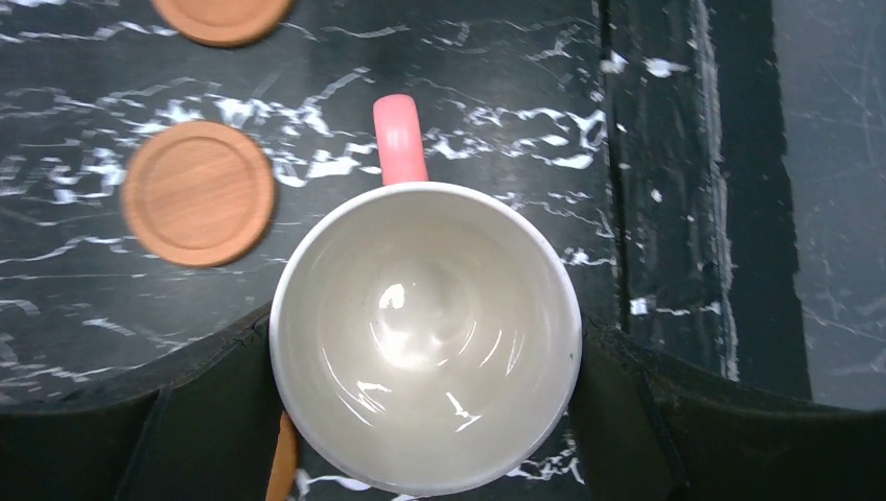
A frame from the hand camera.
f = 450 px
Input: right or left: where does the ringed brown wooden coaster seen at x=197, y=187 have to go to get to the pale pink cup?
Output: Right.
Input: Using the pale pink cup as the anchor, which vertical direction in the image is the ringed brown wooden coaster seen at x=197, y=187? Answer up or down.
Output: Up.
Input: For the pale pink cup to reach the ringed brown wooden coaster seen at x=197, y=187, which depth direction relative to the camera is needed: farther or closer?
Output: Farther.
